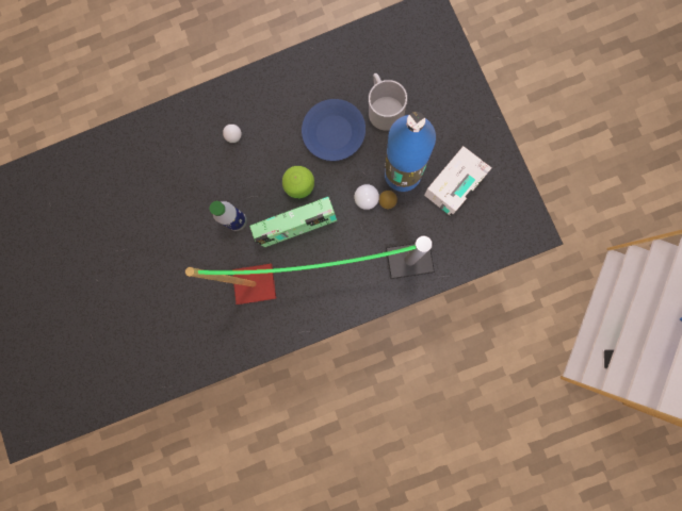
<question>Please estimate how far the bottle near (x=228, y=215) lies from the plate near (x=334, y=129). A rough figure will do. Reply in plain English.</question>
<answer>They're about 13 inches apart.</answer>
<question>Give the depth of the box near (x=293, y=223) relative to the camera. A rough figure will do. Reply in plain English.</question>
<answer>It's roughly 39 inches from the lens.</answer>
<question>Depth to the bottle near (x=228, y=215), please. A rough figure will do. Reply in plain English.</question>
<answer>38 inches.</answer>
<question>What's the z-distance of the plate near (x=334, y=129) from the camera? A rough figure will do. Reply in plain English.</question>
<answer>It's 43 inches away.</answer>
<question>What's the distance from my viewpoint to pixel (x=438, y=145)? A rough figure will do. Reply in plain English.</question>
<answer>Roughly 43 inches.</answer>
<question>What depth would a depth sensor at the camera report for pixel (x=451, y=192)? A rough figure will do. Reply in plain English.</question>
<answer>About 39 inches from the camera.</answer>
<question>What distance separates pixel (x=215, y=176) from the camera? A rough figure will do. Reply in plain English.</question>
<answer>Roughly 44 inches from the viewpoint.</answer>
<question>How far away from the viewer does pixel (x=352, y=106) sit? A rough figure will do. Reply in plain English.</question>
<answer>It's roughly 43 inches from the lens.</answer>
